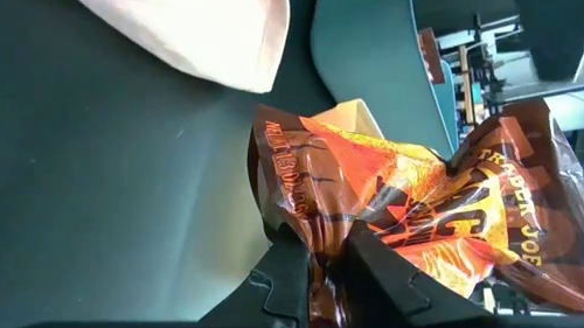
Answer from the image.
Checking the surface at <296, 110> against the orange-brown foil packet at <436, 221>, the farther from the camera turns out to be the surface at <296, 110>.
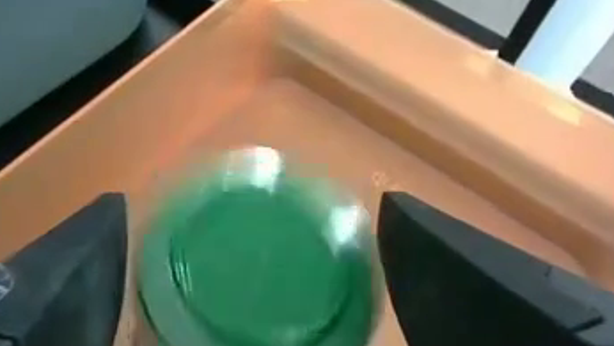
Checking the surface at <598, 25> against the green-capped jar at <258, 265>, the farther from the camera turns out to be the surface at <598, 25>.
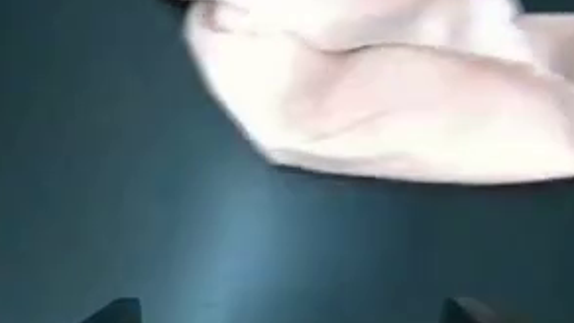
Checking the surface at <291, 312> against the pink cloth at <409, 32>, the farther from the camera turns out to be the surface at <291, 312>.
